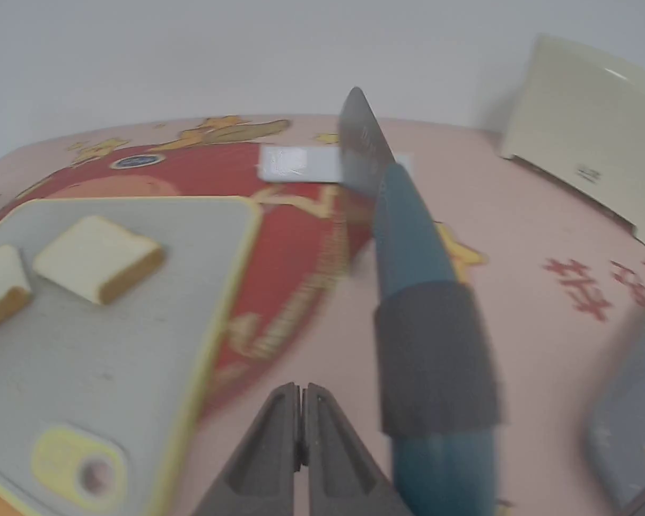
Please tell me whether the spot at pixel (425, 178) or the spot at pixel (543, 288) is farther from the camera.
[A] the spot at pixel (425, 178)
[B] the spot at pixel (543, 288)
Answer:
A
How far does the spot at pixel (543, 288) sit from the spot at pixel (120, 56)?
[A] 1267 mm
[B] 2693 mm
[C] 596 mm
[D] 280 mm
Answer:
C
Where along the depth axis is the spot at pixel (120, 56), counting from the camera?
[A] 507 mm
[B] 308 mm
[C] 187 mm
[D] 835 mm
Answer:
B
